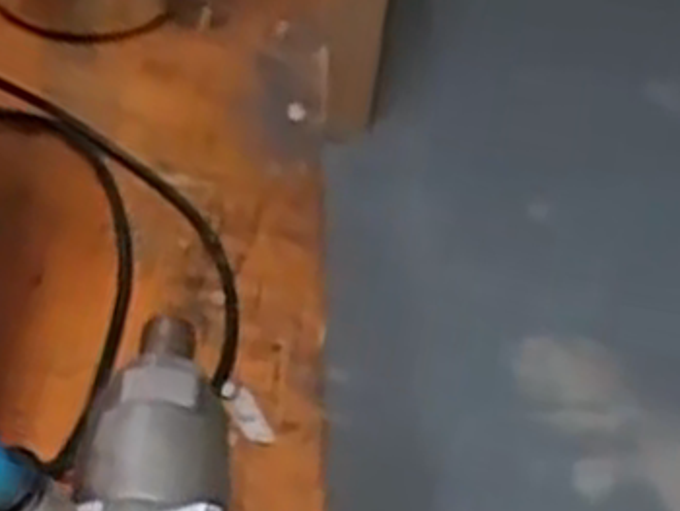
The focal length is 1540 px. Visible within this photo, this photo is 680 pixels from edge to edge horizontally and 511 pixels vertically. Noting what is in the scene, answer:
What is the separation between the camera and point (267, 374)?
1.309 ft

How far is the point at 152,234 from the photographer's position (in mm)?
436

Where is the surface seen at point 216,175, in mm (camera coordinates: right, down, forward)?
(-36, -23, 452)

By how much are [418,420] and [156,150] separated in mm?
910

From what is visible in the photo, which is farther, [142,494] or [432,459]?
[432,459]

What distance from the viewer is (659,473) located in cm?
139.8

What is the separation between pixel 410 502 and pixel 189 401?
101.6 cm

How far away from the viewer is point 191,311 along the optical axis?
1.360 ft

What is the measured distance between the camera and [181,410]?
290 millimetres

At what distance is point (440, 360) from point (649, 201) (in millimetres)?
492

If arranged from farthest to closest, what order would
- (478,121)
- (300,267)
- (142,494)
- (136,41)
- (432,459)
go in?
1. (478,121)
2. (432,459)
3. (136,41)
4. (300,267)
5. (142,494)

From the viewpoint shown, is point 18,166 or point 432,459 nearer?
point 18,166

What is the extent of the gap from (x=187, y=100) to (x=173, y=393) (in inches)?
8.01

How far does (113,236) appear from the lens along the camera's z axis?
1.419 ft

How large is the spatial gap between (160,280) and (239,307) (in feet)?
0.083

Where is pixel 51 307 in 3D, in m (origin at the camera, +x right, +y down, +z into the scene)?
(-0.077, 0.014, 0.409)

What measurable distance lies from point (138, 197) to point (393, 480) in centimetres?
87.8

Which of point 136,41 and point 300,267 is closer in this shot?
point 300,267

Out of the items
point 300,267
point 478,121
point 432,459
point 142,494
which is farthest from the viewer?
point 478,121

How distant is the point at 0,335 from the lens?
394mm

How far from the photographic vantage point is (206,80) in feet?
1.600

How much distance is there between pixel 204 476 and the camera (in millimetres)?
282

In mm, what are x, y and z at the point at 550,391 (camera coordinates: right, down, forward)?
(195, 126, 1435)
